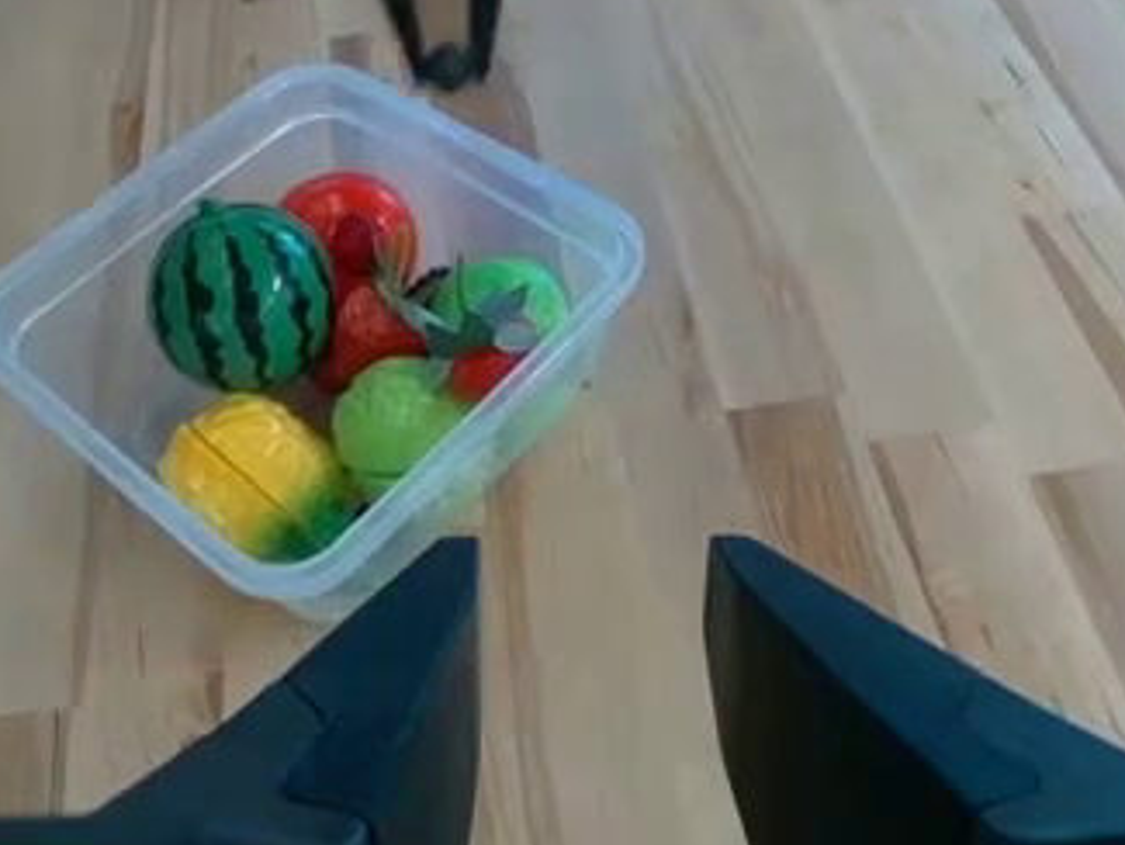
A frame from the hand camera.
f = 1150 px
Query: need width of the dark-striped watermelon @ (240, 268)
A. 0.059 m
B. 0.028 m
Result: A
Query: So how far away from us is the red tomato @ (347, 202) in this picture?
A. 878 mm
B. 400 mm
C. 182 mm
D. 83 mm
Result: B
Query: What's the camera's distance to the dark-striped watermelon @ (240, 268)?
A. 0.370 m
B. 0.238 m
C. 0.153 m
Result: A
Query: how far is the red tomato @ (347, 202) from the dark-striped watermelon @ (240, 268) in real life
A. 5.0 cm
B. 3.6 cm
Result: A
